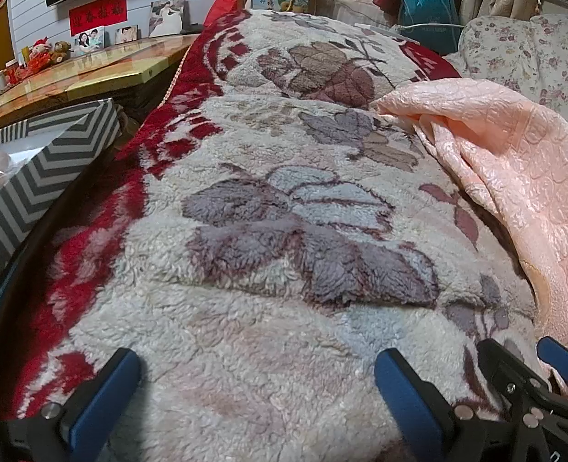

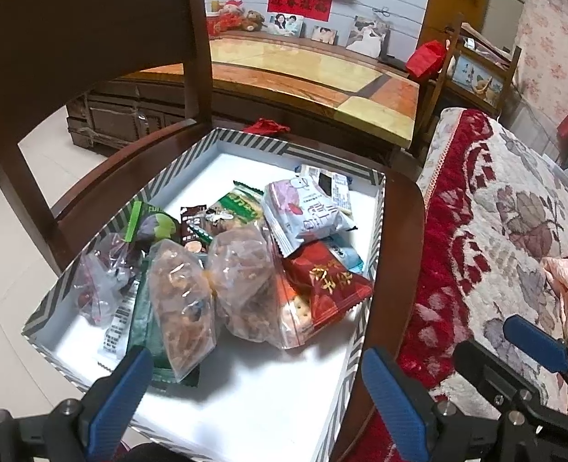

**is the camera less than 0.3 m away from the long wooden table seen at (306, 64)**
No.

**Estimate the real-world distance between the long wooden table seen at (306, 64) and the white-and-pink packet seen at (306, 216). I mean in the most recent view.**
Around 0.82 m.

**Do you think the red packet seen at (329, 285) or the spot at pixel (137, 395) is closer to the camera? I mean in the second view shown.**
The spot at pixel (137, 395).

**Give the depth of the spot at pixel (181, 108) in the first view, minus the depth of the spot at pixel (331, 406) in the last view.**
0.13 m.

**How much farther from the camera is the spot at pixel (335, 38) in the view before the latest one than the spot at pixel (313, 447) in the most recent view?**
0.24 m.

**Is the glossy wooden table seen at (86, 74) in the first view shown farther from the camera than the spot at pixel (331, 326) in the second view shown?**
Yes.

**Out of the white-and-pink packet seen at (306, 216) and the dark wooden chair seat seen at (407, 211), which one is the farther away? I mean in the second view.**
The dark wooden chair seat.

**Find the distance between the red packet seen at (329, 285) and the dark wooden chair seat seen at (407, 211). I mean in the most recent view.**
Around 0.22 m.

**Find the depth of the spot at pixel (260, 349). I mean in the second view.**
Around 0.19 m.

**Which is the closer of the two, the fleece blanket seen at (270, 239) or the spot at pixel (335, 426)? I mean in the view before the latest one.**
The spot at pixel (335, 426).

